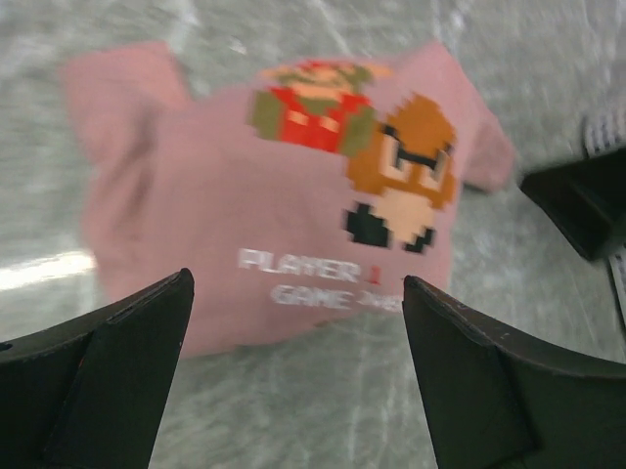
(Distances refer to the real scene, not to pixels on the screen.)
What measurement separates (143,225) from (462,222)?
0.269m

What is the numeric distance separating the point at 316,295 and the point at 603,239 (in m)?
0.170

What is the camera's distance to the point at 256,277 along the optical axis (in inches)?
9.86

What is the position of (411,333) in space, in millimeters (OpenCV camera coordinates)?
(36, 34, 136)

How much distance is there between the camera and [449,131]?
28.2 cm

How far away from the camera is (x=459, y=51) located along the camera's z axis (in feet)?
1.243

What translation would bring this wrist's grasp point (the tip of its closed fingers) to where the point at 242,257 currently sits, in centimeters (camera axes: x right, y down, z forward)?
(-3.9, -0.5, 9.8)

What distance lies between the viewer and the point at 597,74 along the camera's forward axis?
449mm

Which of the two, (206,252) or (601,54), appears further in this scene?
(601,54)

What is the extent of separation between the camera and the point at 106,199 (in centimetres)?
25.4

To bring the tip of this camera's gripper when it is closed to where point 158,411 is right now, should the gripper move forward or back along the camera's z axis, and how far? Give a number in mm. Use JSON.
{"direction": "back", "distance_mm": 30}

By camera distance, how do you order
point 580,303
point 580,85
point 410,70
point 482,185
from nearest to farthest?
1. point 410,70
2. point 482,185
3. point 580,303
4. point 580,85

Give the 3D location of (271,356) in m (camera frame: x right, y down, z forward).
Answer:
(-0.029, 0.086, 0.277)

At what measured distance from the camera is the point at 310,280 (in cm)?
25.9

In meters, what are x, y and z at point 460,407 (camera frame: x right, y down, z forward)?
(0.036, 0.041, 0.091)

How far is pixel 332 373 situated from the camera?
0.955 feet

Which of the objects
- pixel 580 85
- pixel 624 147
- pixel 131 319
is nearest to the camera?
pixel 131 319

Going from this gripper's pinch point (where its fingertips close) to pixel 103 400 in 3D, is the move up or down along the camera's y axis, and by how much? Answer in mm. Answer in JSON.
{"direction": "down", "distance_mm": 20}

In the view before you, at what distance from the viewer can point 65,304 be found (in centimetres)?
23.8

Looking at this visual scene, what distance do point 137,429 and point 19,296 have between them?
182mm

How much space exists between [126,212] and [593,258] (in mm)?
284

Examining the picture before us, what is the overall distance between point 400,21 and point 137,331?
36.8 centimetres

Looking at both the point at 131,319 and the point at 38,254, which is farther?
the point at 38,254

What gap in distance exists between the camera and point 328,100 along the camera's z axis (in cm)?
24.7

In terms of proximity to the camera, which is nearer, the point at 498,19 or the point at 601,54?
the point at 498,19

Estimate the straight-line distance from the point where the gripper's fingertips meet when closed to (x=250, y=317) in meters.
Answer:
0.120

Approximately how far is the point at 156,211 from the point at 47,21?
149 mm
